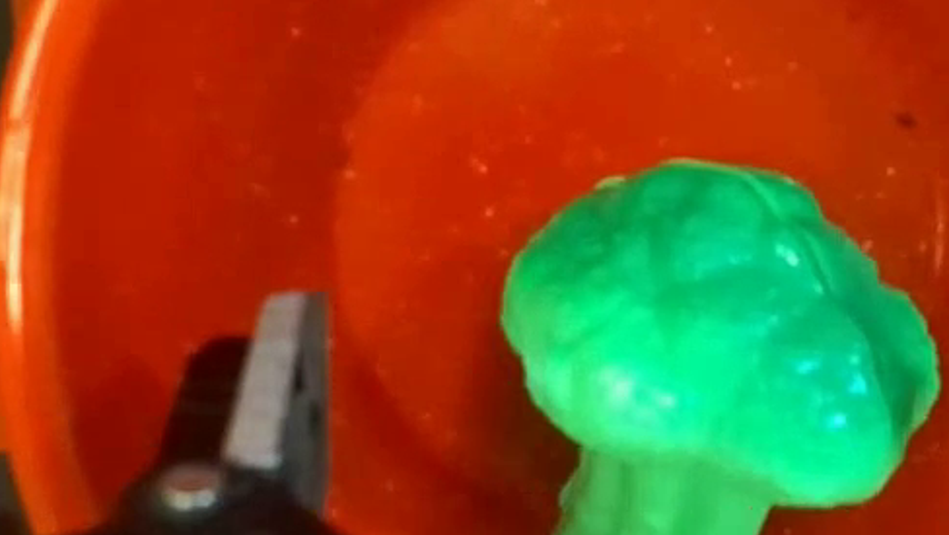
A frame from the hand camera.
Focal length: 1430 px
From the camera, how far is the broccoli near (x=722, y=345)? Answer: ~16.4 centimetres
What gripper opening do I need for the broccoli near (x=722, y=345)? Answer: ~4.6 centimetres
